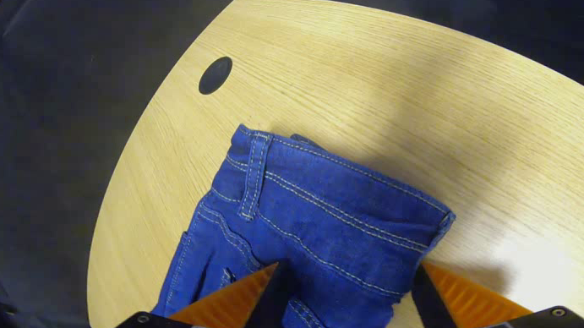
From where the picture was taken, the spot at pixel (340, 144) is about 6.4 in away.
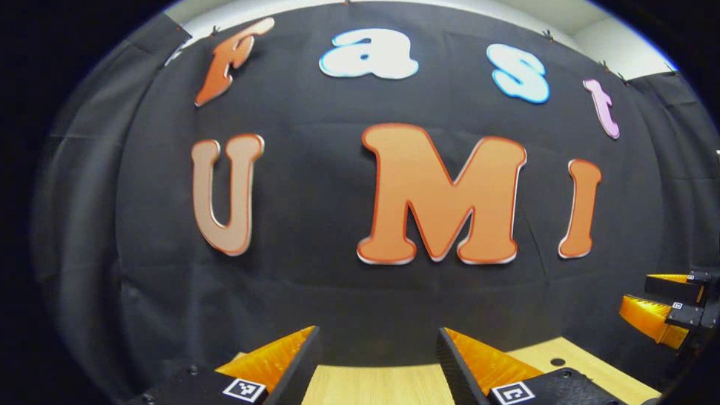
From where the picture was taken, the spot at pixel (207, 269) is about 19.1 in away.
